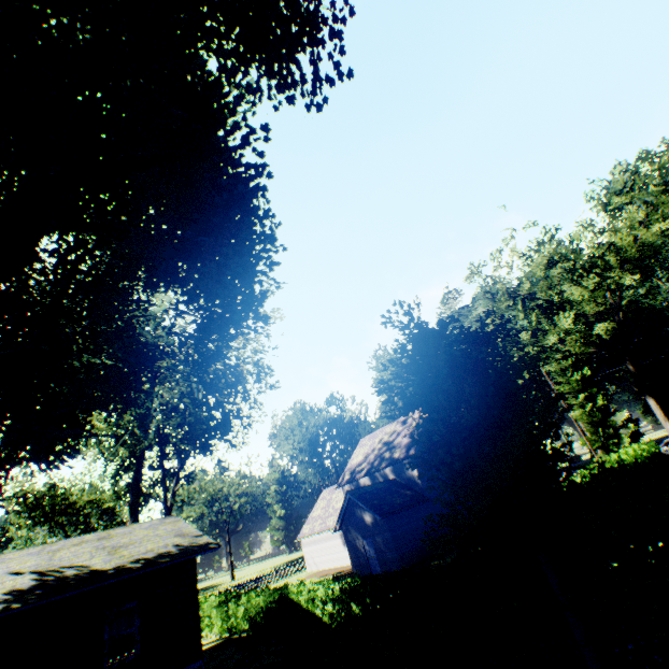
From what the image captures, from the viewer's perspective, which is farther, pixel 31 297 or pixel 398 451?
pixel 398 451

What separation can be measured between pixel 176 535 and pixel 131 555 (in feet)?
7.35

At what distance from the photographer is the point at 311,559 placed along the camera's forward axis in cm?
3856

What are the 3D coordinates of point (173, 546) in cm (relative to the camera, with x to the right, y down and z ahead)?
(-650, 861, 1399)

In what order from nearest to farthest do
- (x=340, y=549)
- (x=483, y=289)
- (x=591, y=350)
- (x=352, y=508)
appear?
(x=352, y=508) → (x=591, y=350) → (x=340, y=549) → (x=483, y=289)

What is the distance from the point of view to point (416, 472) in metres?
28.6

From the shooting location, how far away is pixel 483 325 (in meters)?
9.92

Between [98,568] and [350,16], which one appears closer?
[350,16]

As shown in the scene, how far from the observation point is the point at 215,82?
1112 centimetres

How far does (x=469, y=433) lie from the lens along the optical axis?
7.86 meters

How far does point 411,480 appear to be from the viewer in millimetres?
28940

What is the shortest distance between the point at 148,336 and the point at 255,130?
38.4 feet

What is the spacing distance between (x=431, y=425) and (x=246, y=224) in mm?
7543

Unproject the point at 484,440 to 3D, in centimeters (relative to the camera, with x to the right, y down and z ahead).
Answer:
(359, 253, 823)

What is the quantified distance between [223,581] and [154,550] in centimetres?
6835

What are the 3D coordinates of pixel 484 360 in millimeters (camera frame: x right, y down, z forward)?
(4028, 710, 9219)

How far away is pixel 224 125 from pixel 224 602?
2654 centimetres

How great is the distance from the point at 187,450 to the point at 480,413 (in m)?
22.4

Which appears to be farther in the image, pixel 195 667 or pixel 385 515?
pixel 385 515

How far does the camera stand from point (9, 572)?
12617 mm

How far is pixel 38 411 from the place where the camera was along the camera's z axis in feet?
43.8

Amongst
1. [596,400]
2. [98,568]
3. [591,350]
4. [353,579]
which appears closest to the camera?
[98,568]

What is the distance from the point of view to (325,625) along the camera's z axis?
47.5ft
